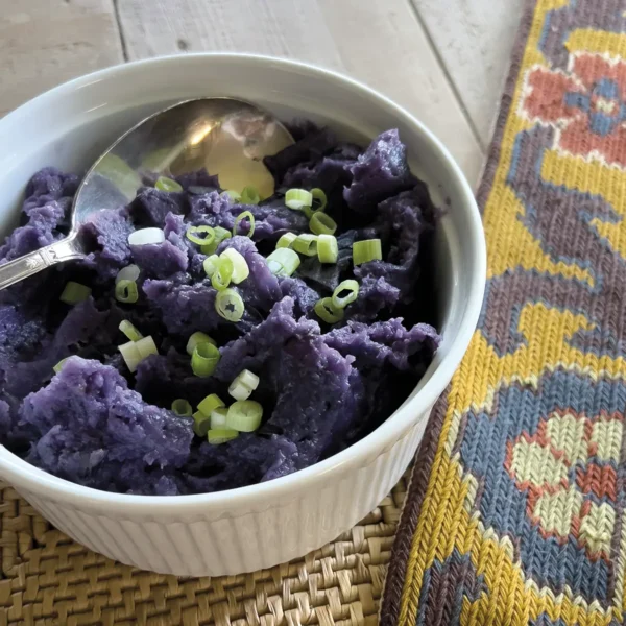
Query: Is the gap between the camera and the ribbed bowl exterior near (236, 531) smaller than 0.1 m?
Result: No
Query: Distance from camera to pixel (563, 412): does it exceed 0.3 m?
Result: Yes
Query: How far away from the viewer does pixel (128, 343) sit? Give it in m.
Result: 0.378
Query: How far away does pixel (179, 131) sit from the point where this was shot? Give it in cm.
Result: 44.4
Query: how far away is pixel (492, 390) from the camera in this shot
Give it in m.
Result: 0.441
